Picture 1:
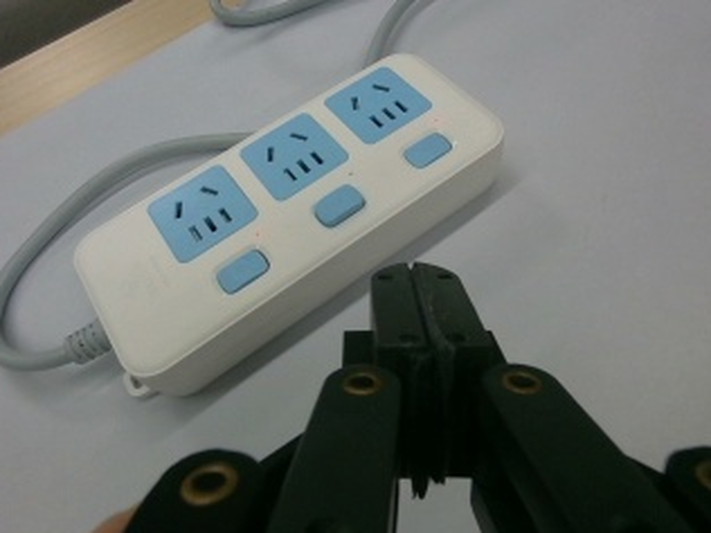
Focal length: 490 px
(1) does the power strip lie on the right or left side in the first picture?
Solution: Left
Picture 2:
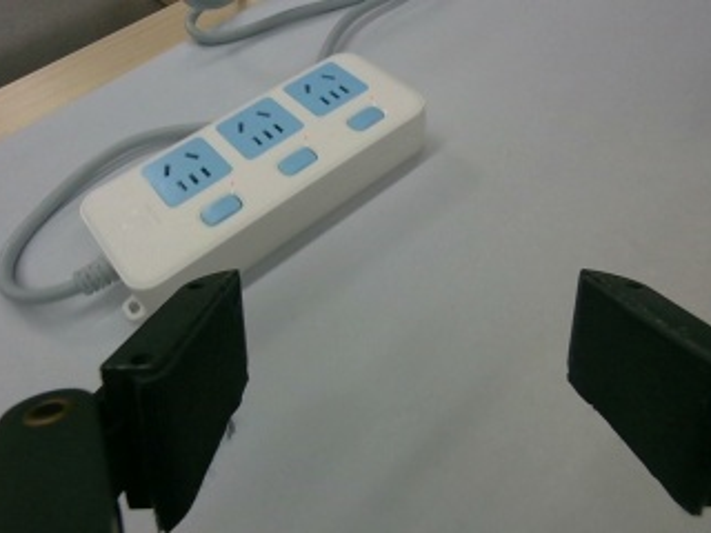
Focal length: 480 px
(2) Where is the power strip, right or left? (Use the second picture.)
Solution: Left
